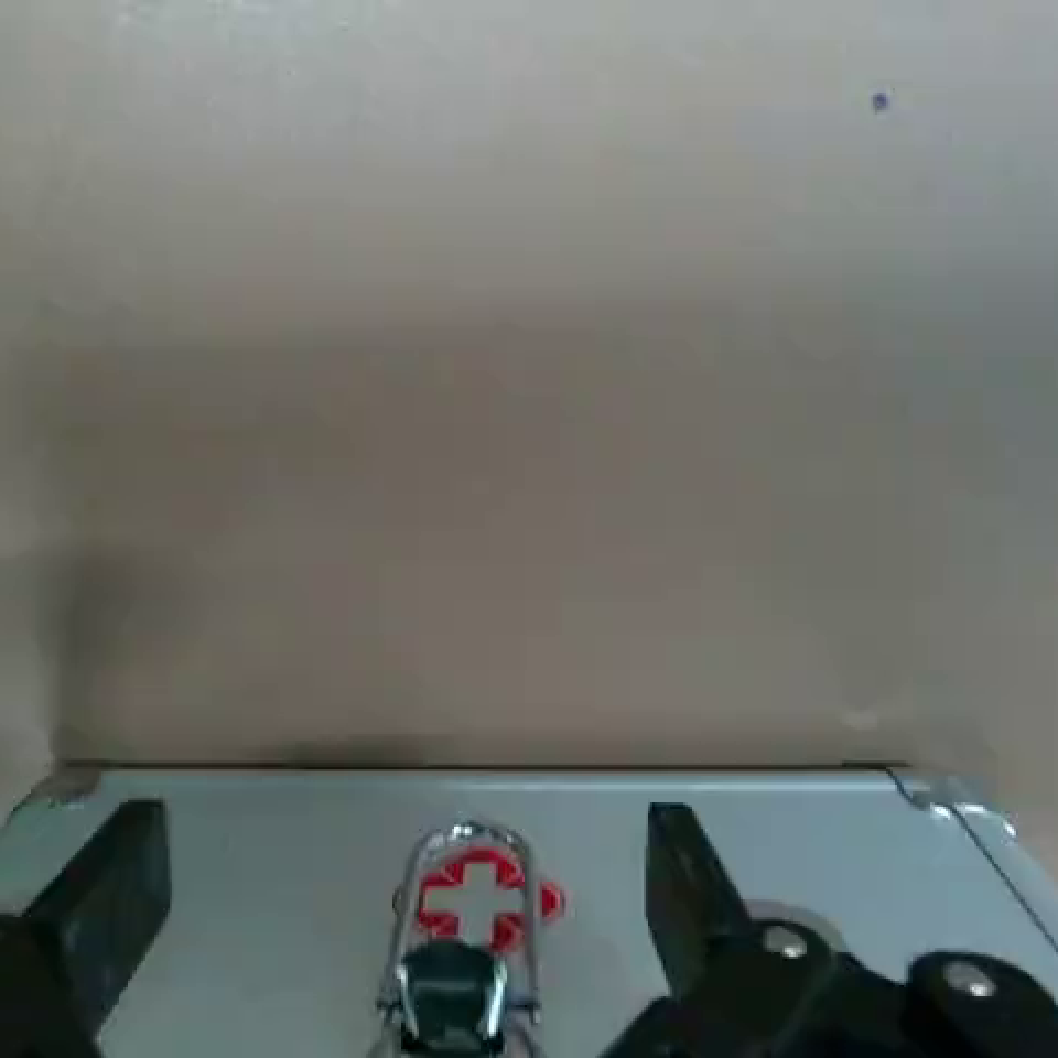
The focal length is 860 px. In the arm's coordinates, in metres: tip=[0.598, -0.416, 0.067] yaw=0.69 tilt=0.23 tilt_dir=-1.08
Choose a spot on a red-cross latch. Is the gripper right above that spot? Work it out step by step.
Red-cross latch: pixel (477, 902)
Where the gripper would land: (441, 646)
Error right in the image ≈ 0.011 m
Error up in the image ≈ -0.027 m
Image right, in the arm's axes = (cos(yaw), sin(yaw)) = (cos(0.69), sin(0.69)) = (0.771, 0.637)
Image up, in the arm's axes = (-sin(yaw), cos(yaw)) = (-0.637, 0.771)
Move = error right × image right + error up × image up = 0.011 × (0.771, 0.637) + (-0.027) × (-0.637, 0.771) = (0.026, -0.014) m
New position = tip + move = (0.598, -0.416) + (0.026, -0.014) = (0.624, -0.430) m
Distance to move = √(0.026² + (-0.014)²) = 0.030 m
Lined up (within 0.02 m)? 0.030 ≥ 0.02, so no
